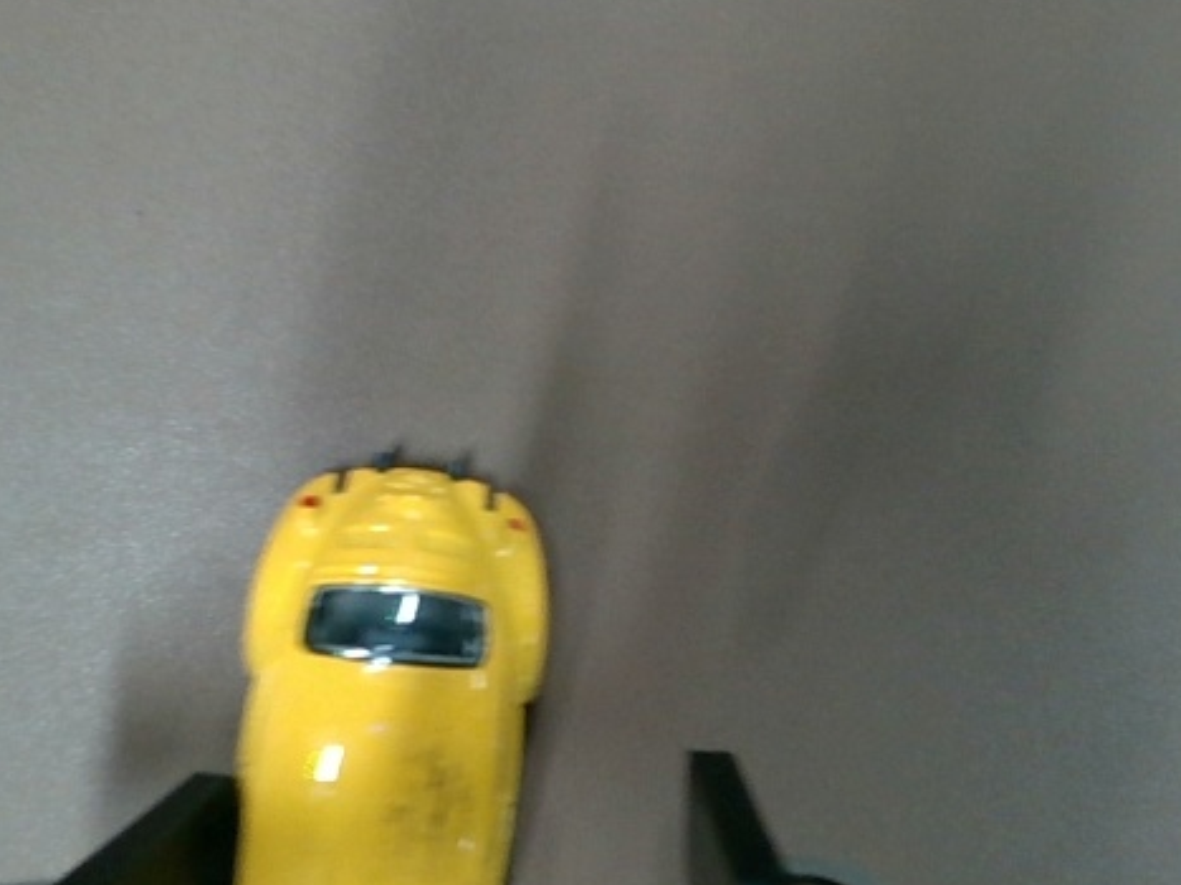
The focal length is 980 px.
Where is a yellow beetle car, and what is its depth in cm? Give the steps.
Position in the image: (400, 595)
Edges: (244, 732), (520, 764)
Size in pixels = √((520 − 244)² + (764 − 732)²) = 278 px
True size ≈ 4.1 cm
Distance = focal length × true size ÷ size in pixels = 980 × 4.1 ÷ 278 = 14.5 cm
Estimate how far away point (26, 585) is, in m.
0.166
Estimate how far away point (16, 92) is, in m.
0.165
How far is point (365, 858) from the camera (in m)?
0.135
